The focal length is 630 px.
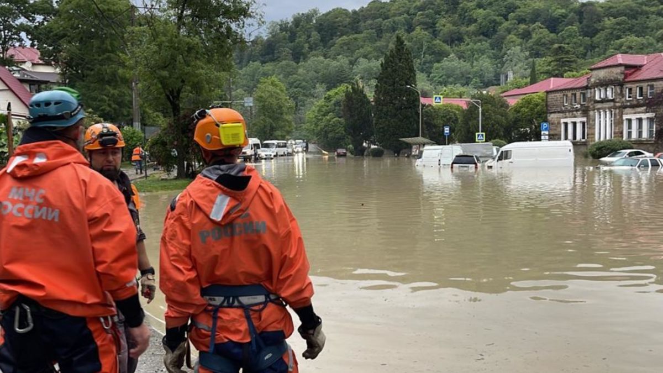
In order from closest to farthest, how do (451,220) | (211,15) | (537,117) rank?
(451,220), (211,15), (537,117)

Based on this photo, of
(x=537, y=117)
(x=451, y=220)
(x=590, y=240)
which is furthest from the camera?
(x=537, y=117)

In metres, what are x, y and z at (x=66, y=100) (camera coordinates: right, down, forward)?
(-1.26, -0.41, 3.00)

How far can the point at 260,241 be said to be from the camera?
3053mm

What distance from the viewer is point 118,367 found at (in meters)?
2.97

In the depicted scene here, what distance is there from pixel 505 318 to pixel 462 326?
619mm

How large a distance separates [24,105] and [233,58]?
21153 mm

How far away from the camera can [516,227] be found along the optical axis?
14023mm

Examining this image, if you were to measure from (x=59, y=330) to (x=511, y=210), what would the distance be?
1581cm

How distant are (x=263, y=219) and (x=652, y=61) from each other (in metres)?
66.7

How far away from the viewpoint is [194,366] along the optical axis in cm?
317

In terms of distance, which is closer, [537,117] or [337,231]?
[337,231]

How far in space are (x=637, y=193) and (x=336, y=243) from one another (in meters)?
14.4

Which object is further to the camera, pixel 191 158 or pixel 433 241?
pixel 191 158

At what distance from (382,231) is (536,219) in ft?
13.8

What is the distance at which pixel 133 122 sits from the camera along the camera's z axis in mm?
38188

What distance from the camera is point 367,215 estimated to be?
657 inches

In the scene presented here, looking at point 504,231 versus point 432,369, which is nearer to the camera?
point 432,369

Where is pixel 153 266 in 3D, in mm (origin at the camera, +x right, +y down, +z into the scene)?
(-2882, 1300, 10211)

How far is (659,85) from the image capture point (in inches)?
2296

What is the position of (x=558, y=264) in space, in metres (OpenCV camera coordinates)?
(3.62, 1.25, 10.05)

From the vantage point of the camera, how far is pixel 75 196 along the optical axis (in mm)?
2736

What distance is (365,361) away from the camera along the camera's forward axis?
5902 millimetres
